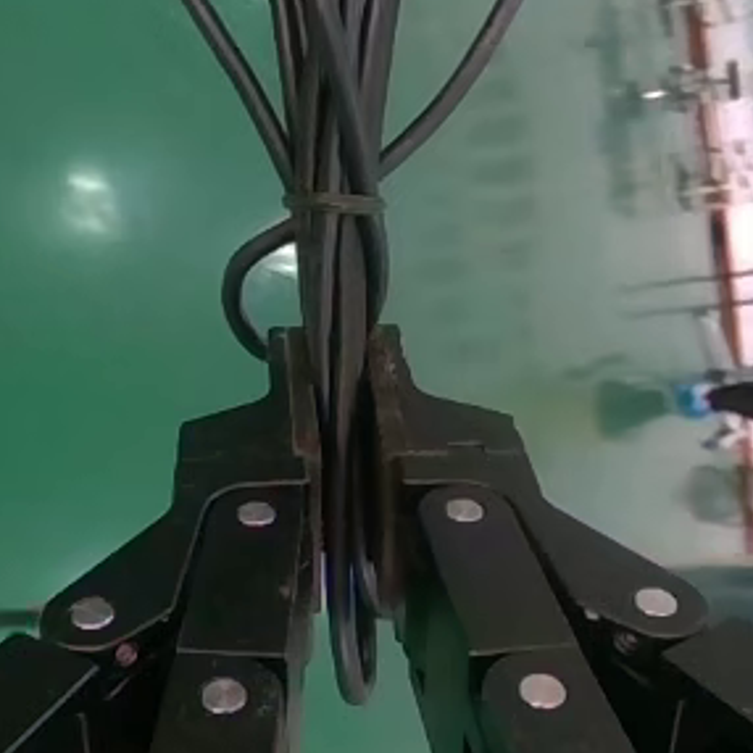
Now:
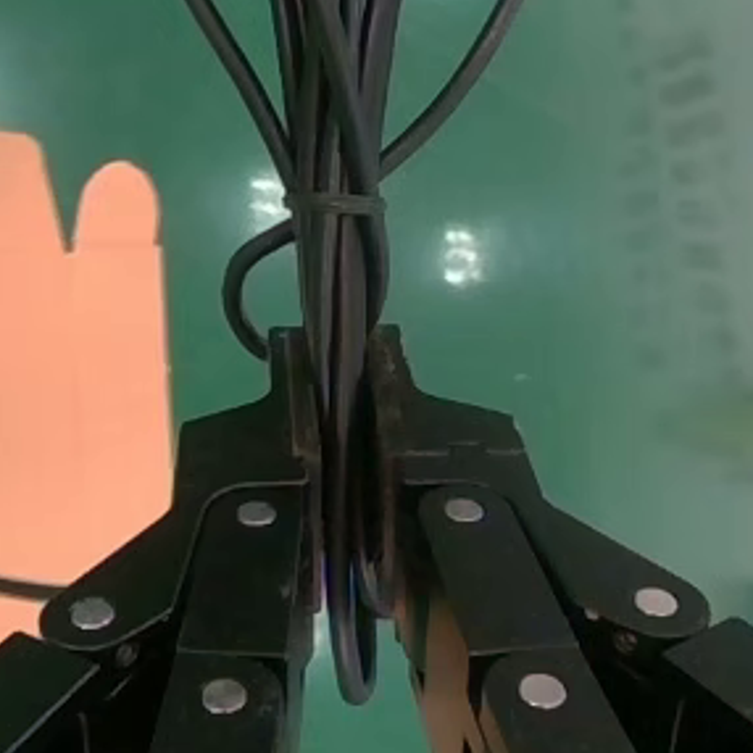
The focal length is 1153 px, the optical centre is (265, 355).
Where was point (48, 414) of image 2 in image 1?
out of view
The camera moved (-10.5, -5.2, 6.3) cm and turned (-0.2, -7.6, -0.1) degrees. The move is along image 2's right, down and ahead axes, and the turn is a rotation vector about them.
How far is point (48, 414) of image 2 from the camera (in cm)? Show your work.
In image 1: out of view, so can't triangulate
Depth by eye: about 48.4 cm
